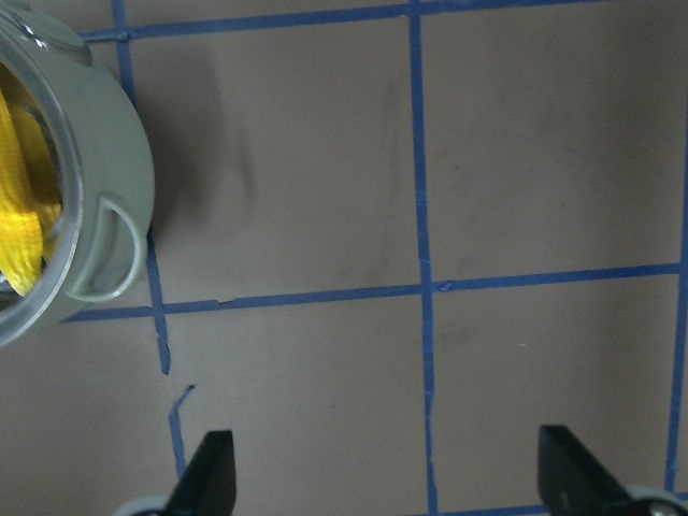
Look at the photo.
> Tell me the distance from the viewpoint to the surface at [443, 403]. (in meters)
0.475 meters
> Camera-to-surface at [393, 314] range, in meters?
0.457 meters
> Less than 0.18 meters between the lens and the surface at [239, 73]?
nope
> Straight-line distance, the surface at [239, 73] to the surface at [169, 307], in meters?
0.214 meters
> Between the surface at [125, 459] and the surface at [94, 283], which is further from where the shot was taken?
the surface at [125, 459]
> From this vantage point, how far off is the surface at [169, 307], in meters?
0.452 meters
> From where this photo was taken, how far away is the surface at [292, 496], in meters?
0.493 meters
